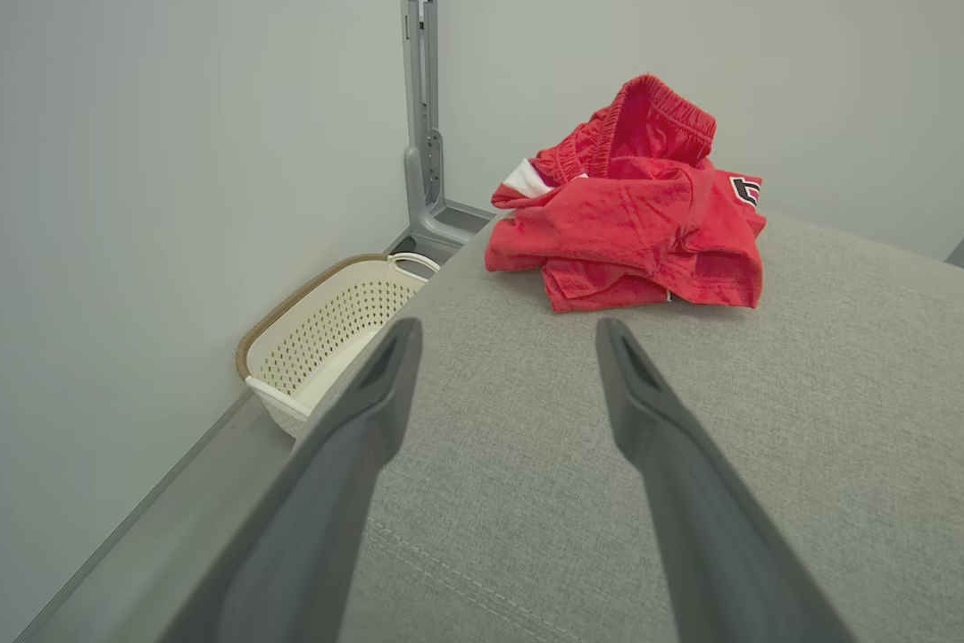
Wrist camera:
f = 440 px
Prompt: How far from the camera would you say the garment located at (638, 213) is? Use a full sentence.
Response: Seen from the camera, the garment located at (638, 213) lies at a depth of 285 mm.

Prompt: With the gripper opened to 100 mm, will the garment located at (638, 213) fit between the fingers? Return a boolean.
Response: false

